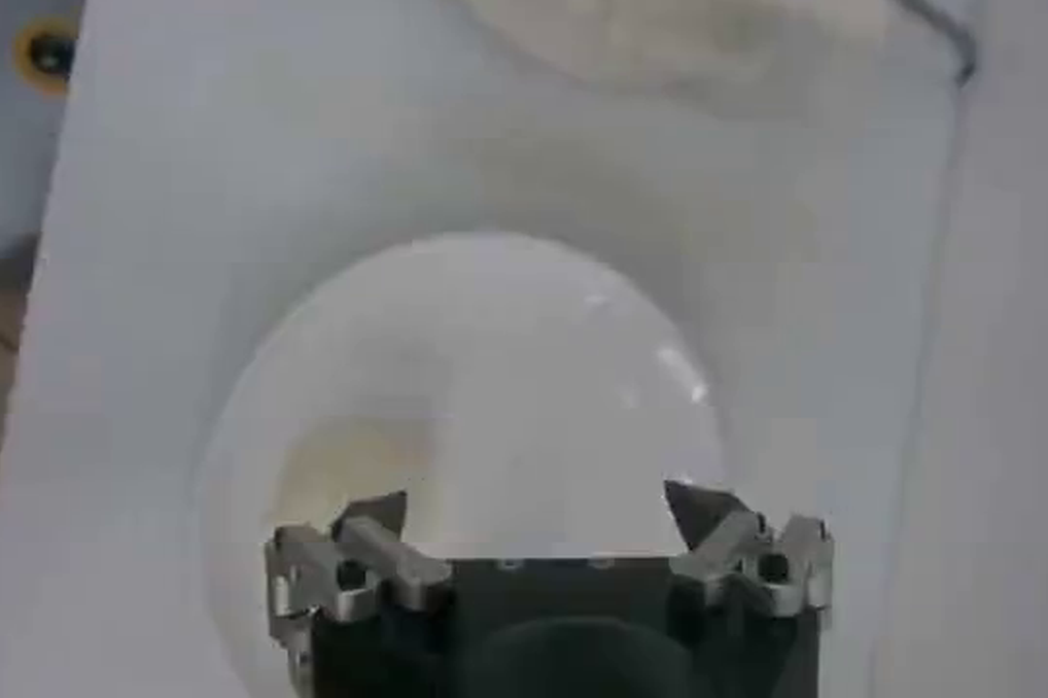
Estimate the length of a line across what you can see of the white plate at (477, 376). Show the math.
Real size ~ 28.7 cm
Edges: (201, 523), (684, 344)
Size in pixels = sqrt((684 - 201)**2 + (523 - 344)**2) = 515 px
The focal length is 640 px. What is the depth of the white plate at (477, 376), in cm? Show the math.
Distance = focal length * real size / size in pixels = 640 * 28.7 / 515 = 35.7 cm
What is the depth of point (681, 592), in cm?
12.9
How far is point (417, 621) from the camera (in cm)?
12.3
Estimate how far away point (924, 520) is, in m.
0.47
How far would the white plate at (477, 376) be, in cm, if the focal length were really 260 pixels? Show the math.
Distance = focal length * real size / size in pixels = 260 * 28.7 / 515 = 14.5 cm
